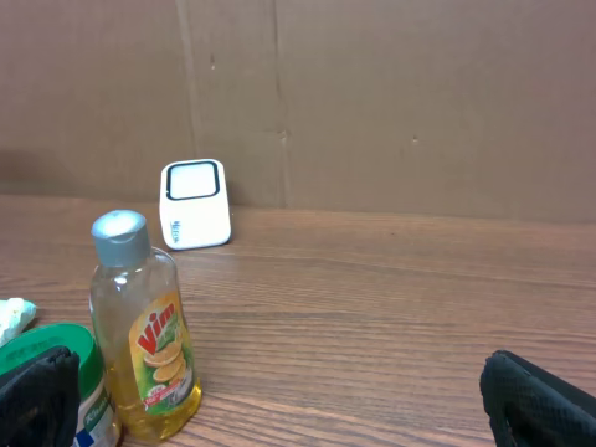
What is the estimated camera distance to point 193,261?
513mm

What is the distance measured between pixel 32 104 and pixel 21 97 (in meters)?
0.023

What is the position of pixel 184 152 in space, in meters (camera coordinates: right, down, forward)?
(-0.187, -0.118, 0.660)

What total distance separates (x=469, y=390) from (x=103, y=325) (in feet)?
0.897

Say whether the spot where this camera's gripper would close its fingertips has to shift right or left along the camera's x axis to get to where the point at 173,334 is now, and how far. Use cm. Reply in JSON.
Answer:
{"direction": "left", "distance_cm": 8.2}

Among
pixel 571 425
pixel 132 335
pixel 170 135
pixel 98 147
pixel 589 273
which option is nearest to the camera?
pixel 571 425

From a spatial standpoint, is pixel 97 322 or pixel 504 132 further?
pixel 504 132

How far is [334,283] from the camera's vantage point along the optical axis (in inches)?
18.02

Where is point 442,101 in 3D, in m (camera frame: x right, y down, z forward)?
(0.191, -0.161, 0.532)

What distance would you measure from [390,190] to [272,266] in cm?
22.4

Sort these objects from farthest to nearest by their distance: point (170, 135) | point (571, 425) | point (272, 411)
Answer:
point (170, 135)
point (272, 411)
point (571, 425)

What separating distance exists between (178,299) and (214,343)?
122 millimetres

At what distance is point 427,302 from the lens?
1.373 feet

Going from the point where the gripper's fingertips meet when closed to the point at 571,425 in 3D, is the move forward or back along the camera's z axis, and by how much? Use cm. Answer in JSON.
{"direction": "back", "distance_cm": 2.8}

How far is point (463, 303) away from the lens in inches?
16.39

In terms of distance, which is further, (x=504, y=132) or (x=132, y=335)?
(x=504, y=132)

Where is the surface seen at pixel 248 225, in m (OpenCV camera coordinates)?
(-0.074, 0.003, 0.604)

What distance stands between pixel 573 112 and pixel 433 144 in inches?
6.57

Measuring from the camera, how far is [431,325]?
386 mm

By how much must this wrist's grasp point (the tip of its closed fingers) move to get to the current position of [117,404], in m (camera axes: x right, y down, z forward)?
(-0.120, 0.088, 0.174)

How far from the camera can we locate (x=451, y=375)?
33.1 centimetres

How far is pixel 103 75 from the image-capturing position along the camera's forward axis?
636 millimetres

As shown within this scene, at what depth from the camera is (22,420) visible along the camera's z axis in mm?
75

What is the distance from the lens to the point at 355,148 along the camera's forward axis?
1.929ft

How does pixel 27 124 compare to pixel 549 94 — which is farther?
pixel 27 124

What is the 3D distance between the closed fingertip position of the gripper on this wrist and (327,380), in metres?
0.255

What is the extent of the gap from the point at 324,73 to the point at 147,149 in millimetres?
327
